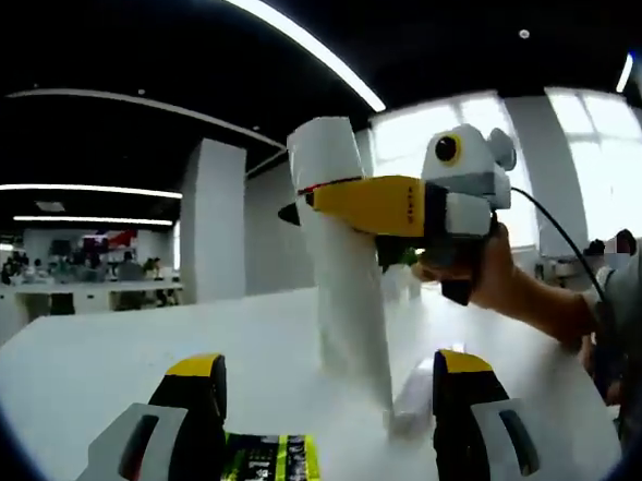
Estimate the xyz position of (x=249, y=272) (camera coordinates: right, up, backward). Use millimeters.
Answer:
(-1328, -575, -4110)

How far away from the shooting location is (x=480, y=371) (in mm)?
71

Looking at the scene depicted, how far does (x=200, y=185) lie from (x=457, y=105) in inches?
130.09

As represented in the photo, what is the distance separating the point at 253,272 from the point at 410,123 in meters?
3.440

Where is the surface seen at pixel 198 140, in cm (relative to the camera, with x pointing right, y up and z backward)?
(-172.9, 143.7, -274.2)

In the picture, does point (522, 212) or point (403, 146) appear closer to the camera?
point (522, 212)

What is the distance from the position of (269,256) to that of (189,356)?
3494mm

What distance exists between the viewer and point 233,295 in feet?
9.273

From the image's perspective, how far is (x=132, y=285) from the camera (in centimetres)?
171.6

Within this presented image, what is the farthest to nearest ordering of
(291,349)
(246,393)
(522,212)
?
(522,212) > (291,349) > (246,393)

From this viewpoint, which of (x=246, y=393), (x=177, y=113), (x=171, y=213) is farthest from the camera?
(x=171, y=213)

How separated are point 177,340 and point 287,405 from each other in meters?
0.343

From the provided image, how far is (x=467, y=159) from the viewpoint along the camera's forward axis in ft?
0.480

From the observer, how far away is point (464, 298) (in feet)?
0.608

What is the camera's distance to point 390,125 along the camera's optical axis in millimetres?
2601

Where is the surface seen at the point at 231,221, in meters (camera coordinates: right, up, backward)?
(-1.191, 0.254, -2.931)

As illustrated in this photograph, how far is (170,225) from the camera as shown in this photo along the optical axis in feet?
15.763

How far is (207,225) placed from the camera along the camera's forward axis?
264.5 centimetres

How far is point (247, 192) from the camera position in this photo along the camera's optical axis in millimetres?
4355

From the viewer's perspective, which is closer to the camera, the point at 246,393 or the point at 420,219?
the point at 420,219

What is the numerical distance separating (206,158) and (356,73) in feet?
6.952

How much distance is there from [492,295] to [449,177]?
10.9 cm

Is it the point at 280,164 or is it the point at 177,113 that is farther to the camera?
the point at 280,164
